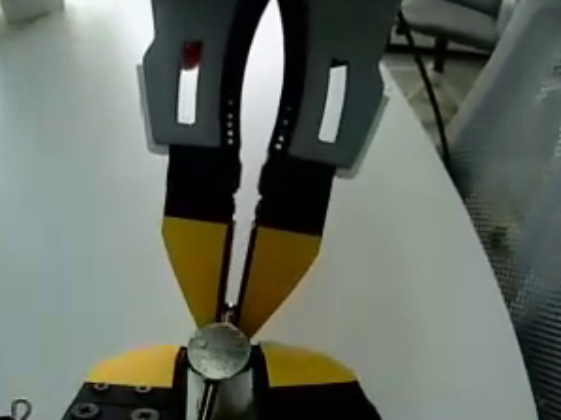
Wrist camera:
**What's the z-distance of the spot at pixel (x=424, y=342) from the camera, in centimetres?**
18.7cm

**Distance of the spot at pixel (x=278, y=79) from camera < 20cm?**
No

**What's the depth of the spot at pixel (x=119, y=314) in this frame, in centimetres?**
18.9cm

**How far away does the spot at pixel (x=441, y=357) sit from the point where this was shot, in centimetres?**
18.0cm

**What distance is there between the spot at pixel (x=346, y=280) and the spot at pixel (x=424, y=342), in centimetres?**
5.5cm

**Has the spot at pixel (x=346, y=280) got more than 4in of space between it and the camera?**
Yes

